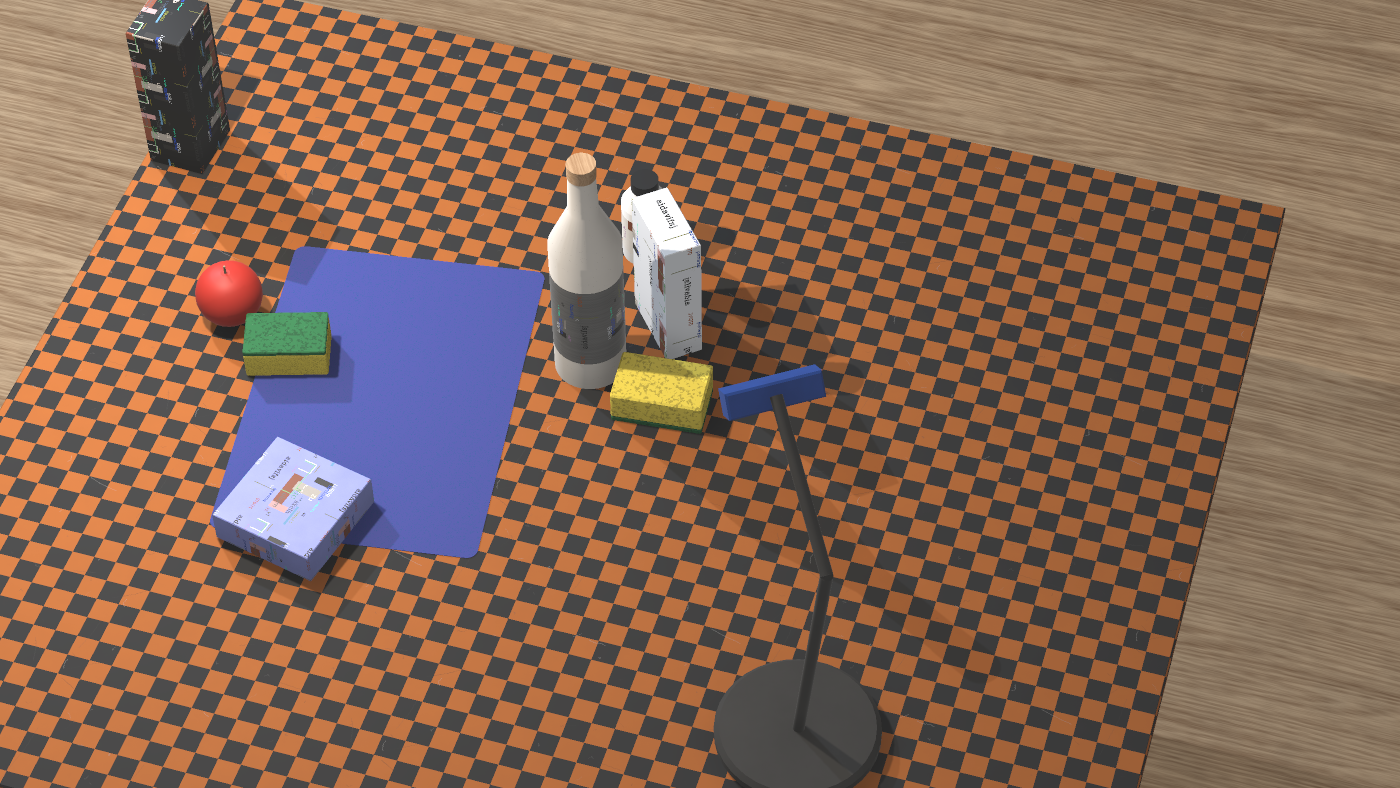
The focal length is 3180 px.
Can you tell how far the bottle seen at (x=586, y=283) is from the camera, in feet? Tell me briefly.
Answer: The depth is 10.5 ft.
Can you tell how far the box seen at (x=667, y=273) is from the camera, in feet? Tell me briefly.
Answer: The depth is 10.7 ft.
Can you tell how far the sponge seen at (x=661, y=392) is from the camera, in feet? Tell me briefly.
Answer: The depth is 10.8 ft.
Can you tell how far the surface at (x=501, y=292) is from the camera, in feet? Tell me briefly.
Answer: The depth is 11.2 ft.
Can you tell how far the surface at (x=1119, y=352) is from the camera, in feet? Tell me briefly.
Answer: The depth is 11.0 ft.
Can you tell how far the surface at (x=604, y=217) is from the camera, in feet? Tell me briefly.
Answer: The depth is 10.5 ft.
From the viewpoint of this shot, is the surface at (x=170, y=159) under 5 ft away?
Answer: No.
